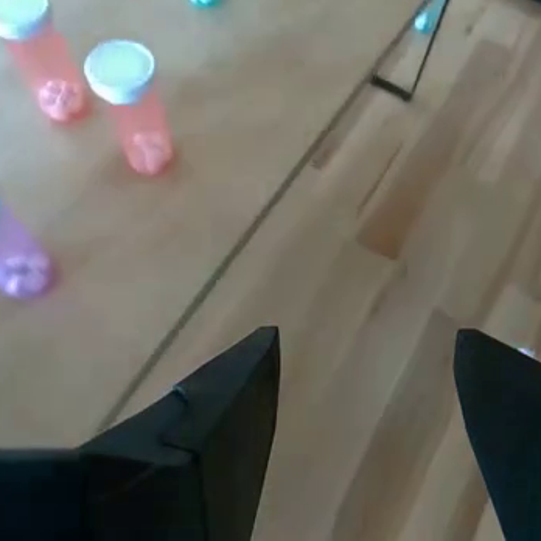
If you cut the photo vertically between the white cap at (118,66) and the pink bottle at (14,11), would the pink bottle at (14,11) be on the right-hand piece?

no

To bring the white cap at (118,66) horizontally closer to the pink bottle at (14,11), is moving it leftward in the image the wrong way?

no

